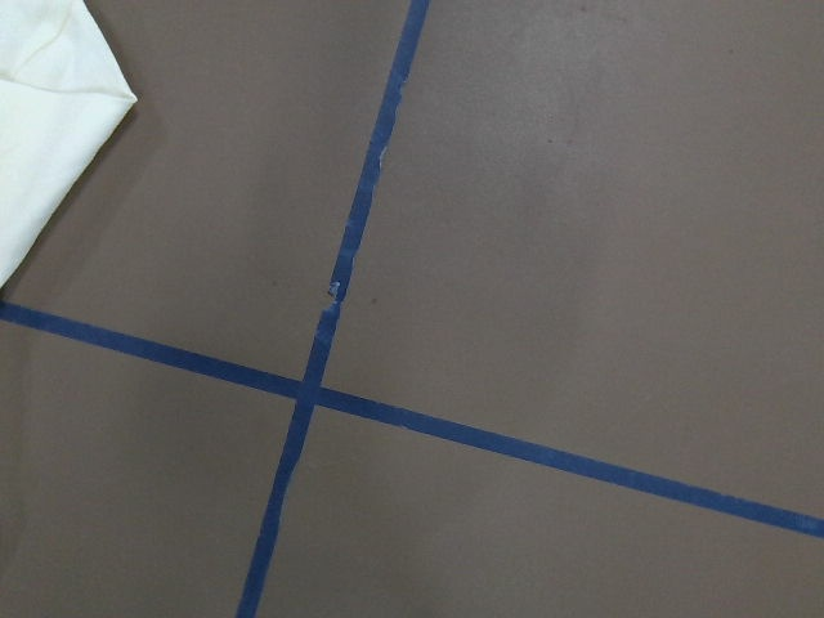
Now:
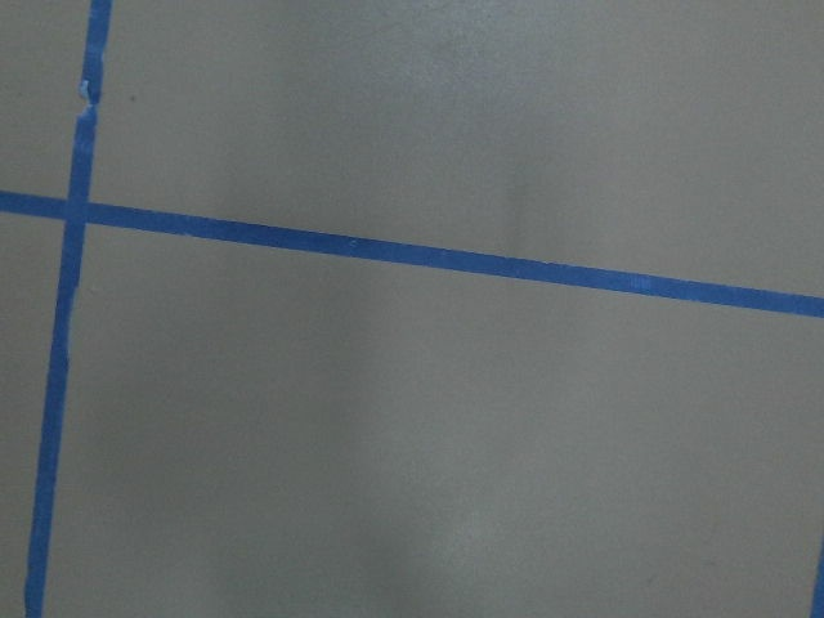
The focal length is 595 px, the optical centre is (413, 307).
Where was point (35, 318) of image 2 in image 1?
[255, 485]
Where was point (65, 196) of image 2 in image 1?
[300, 378]
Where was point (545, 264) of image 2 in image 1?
[721, 496]
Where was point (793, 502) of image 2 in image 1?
out of view
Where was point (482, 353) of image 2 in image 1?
[654, 571]
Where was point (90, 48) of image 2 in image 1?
[343, 252]
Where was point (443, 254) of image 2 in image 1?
[630, 475]
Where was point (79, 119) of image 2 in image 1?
[324, 312]
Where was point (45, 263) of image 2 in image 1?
[273, 436]
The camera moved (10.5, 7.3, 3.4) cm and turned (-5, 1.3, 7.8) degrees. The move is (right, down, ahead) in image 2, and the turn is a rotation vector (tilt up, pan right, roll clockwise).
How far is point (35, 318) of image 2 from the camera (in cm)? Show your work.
In image 1: (255, 485)
Lens distortion: small
Corrected for the turn = (255, 485) rotated by (5, -1.3, -7.8) degrees = (266, 451)
Parallax in x = 266 - 35 = 231 px
Pixels from centre = 266 - 413 = -147 px
Depth = (focal length × move right - pixels from centre × move ahead) / parallax = (595 × 10.5 - (-147) × 3.4) / 231 = (6247.5 - (-499.8)) / 231 = 6747.3 / 231 = 29.2 cm
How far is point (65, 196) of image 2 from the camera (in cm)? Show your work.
In image 1: (300, 378)
Lens distortion: small
Corrected for the turn = (300, 378) rotated by (5, -1.3, -7.8) degrees = (294, 342)
Parallax in x = 294 - 65 = 229 px
Pixels from centre = 294 - 413 = -119 px
Depth = (focal length × move right - pixels from centre × move ahead) / parallax = (595 × 10.5 - (-119) × 3.4) / 229 = (6247.5 - (-404.6)) / 229 = 6652.1 / 229 = 29.0 cm
